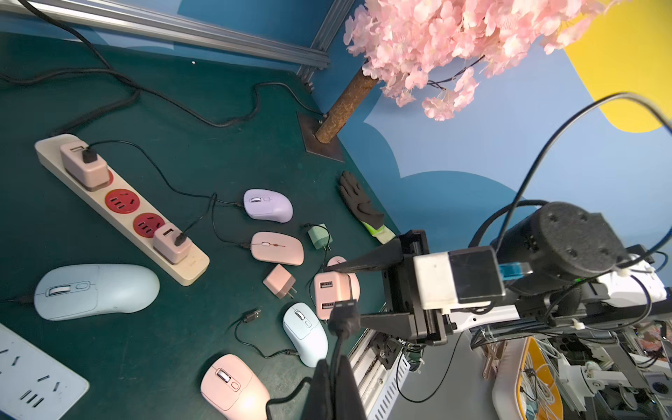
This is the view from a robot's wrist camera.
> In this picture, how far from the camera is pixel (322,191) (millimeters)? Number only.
619
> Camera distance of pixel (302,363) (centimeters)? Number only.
41.3
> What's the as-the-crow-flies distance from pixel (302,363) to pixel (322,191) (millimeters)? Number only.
373
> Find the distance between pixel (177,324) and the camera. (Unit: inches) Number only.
13.0
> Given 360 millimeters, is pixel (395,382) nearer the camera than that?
no
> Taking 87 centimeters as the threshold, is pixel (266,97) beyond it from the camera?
no
